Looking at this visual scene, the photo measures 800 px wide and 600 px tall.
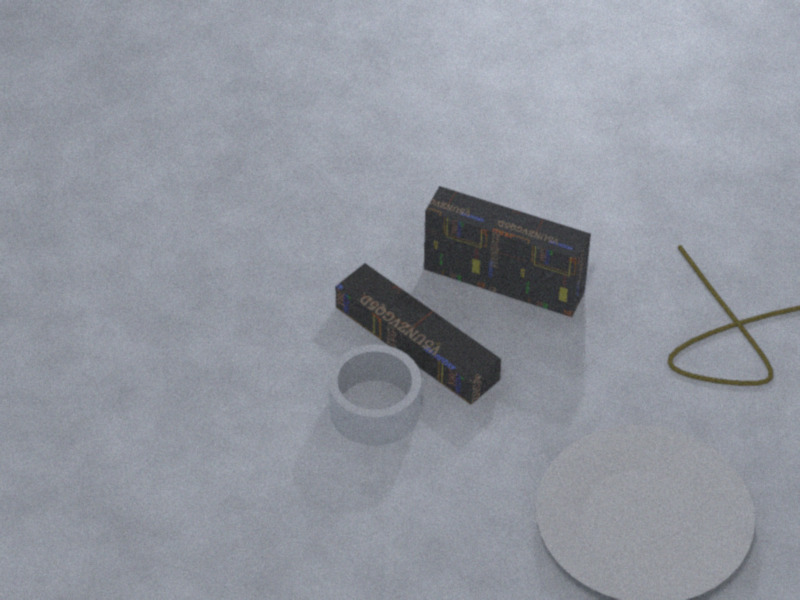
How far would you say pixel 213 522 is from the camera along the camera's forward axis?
236.2 cm

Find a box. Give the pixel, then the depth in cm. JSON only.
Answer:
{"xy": [506, 251], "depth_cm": 250.4}

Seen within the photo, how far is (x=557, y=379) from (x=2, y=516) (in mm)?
587

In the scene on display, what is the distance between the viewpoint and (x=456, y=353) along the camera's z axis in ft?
8.068

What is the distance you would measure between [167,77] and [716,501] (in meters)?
0.846

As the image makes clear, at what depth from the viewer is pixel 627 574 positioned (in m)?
2.318

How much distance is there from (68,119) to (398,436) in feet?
1.951

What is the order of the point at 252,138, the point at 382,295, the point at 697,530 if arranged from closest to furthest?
the point at 697,530
the point at 382,295
the point at 252,138

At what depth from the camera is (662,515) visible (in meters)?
2.368

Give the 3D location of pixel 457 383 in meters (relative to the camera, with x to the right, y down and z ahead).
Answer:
(0.059, 0.086, 2.454)

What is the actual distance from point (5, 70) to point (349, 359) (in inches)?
24.62

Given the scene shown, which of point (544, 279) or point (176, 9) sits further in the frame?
point (176, 9)

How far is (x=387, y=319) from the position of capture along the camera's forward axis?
2.488 m

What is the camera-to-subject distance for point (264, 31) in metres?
2.825

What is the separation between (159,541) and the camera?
2347 millimetres

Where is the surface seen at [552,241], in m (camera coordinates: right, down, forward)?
(0.159, -0.061, 2.482)

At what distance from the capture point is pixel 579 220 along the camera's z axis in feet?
8.634

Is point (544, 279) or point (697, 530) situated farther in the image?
point (544, 279)
